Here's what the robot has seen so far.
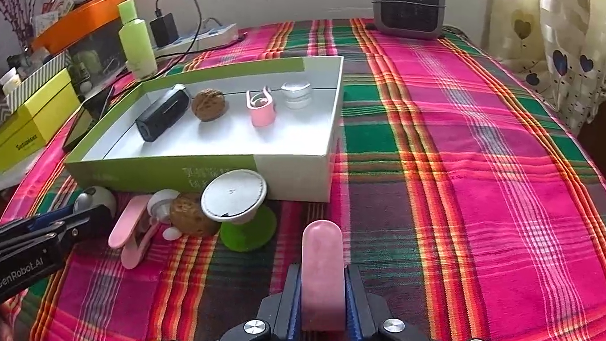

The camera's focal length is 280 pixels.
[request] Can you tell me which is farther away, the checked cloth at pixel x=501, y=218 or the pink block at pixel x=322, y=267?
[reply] The checked cloth
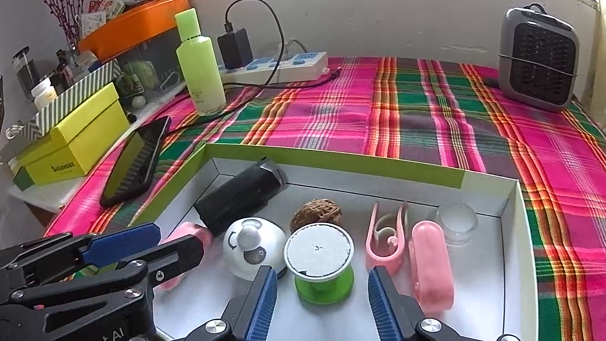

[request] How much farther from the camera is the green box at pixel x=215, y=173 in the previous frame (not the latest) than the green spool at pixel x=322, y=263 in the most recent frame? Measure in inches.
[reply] 1.0 inches
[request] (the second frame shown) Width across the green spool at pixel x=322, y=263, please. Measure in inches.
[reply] 1.2 inches
